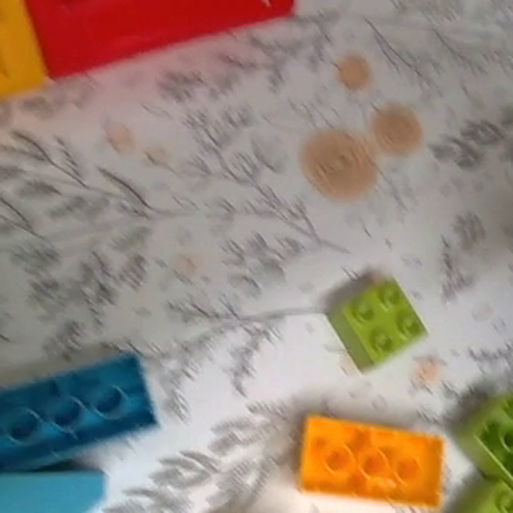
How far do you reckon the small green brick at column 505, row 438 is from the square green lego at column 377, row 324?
84 millimeters.

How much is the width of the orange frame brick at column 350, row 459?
31 millimeters.

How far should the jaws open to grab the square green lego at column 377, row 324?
35 millimeters.

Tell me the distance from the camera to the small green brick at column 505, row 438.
315 millimeters.

